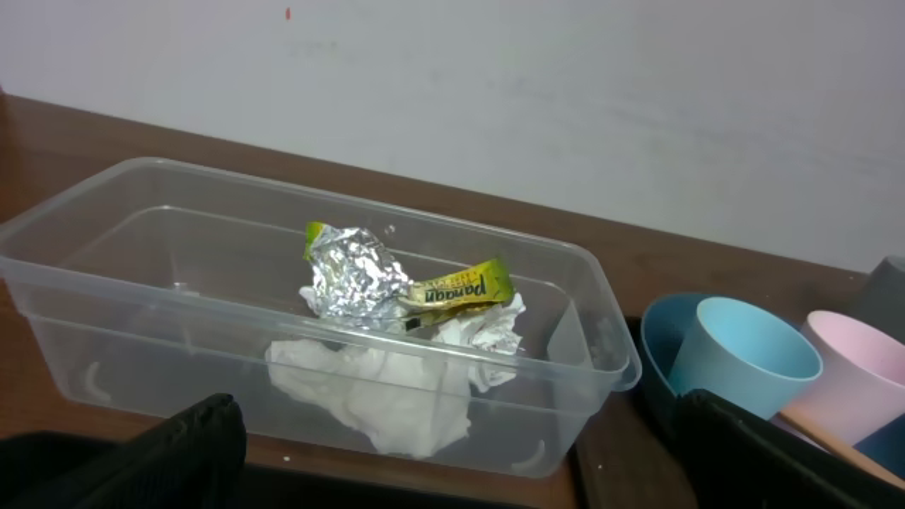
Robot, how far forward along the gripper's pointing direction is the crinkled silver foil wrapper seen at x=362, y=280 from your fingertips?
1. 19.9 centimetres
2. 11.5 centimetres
1
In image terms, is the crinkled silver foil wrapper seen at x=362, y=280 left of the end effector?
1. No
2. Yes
2
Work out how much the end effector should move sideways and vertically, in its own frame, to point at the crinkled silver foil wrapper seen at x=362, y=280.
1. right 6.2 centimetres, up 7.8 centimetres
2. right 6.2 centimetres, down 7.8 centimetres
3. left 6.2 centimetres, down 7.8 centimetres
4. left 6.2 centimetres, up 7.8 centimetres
3
